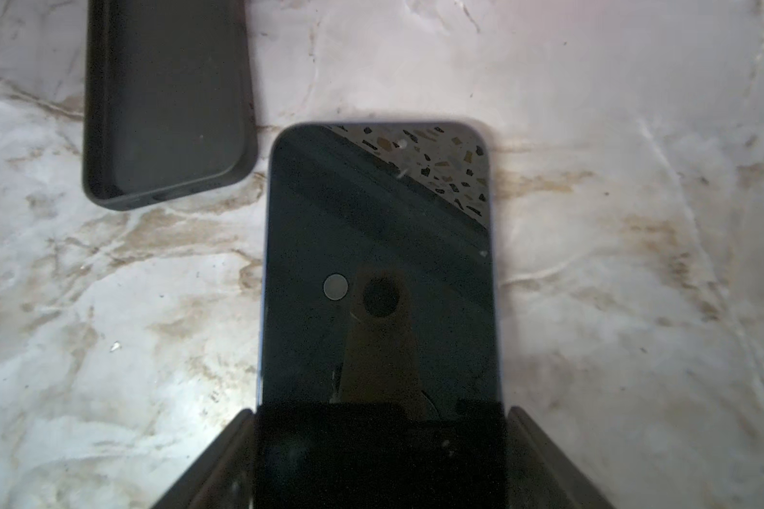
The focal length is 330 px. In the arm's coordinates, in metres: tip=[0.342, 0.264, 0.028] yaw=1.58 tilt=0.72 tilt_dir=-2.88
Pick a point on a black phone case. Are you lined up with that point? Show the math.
Black phone case: at (168, 132)
Where the gripper would land if it went straight down: (379, 425)
Offset right in the image ≈ -0.092 m
Offset up in the image ≈ 0.101 m
Image right, in the arm's axes = (cos(yaw), sin(yaw)) = (cos(1.58), sin(1.58)) = (-0.009, 1.000)
Image up, in the arm's axes = (-sin(yaw), cos(yaw)) = (-1.000, -0.009)
Move = offset right * image right + offset up * image up = -0.092 * (-0.009, 1.000) + 0.101 * (-1.000, -0.009) = (-0.100, -0.093) m
Target = tip + move = (0.342, 0.264) + (-0.100, -0.093) = (0.242, 0.171) m
Distance to move = sqrt((-0.100)^2 + (-0.093)^2) = 0.137 m
Lined up (within 0.02 m)? 0.137 >= 0.02, so no
